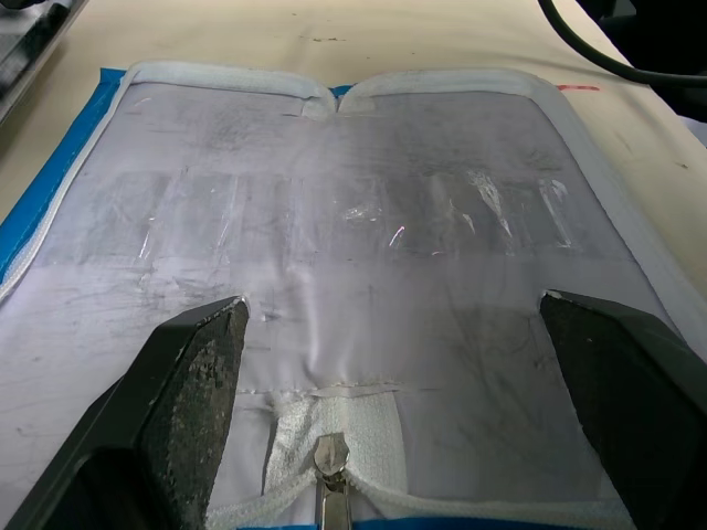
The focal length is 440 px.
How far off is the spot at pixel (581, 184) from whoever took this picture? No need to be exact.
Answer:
Roughly 5 inches.
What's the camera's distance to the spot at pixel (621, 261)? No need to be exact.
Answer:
Roughly 5 inches.
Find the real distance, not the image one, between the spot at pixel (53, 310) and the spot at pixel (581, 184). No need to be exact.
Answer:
Roughly 6 inches.
